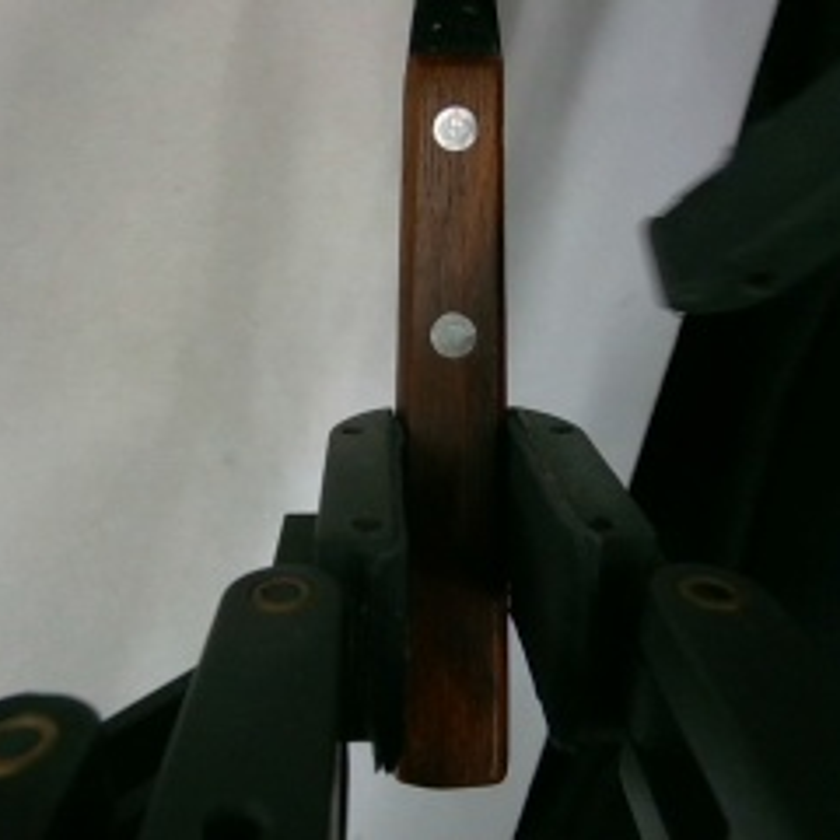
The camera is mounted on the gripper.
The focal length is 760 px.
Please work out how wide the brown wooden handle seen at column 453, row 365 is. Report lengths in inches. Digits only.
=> 0.5
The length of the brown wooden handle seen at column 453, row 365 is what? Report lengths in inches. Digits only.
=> 3.3
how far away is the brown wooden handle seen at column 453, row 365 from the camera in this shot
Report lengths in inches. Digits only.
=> 3.5
